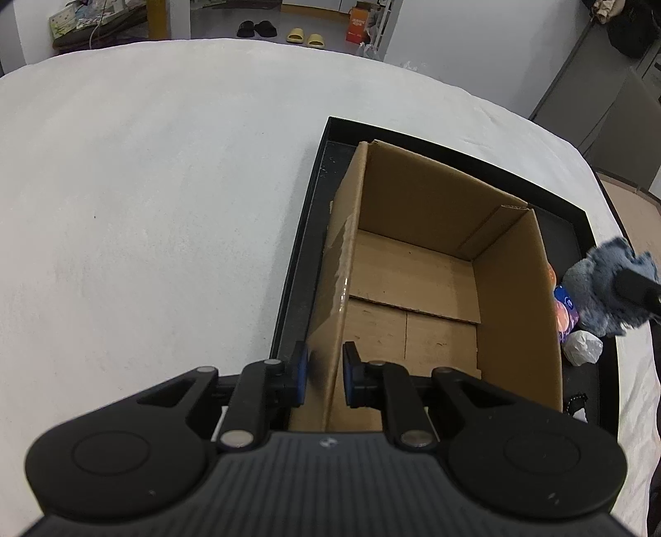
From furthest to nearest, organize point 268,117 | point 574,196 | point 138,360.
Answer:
1. point 574,196
2. point 268,117
3. point 138,360

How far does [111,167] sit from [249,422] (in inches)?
13.93

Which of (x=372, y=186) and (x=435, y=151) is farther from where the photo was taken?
(x=435, y=151)

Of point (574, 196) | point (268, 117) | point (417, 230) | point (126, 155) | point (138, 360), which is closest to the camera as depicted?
point (138, 360)

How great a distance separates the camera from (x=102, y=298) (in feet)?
0.69

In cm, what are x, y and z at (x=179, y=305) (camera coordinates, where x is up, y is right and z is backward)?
(-2.4, -11.7, -22.3)

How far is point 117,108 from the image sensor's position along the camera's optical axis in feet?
1.09

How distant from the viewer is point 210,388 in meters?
0.09

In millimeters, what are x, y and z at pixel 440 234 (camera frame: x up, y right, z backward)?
(34, 97, -252)

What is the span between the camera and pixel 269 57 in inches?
18.17

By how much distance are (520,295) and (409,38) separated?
1.47 meters

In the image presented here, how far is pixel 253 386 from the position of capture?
86mm

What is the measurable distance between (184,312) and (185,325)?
0.035ft

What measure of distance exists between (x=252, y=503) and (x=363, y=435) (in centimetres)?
2.9

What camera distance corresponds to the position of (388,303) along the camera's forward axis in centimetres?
24.1

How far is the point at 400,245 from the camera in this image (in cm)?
26.9

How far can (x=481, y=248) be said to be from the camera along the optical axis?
253mm

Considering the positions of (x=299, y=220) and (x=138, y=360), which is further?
(x=299, y=220)

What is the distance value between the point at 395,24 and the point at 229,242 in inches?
56.92

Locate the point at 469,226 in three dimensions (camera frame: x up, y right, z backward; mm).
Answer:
(40, 117, -235)

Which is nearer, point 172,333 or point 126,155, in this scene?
point 172,333

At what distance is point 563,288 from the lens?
0.928 ft

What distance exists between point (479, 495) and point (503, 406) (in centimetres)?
3.3
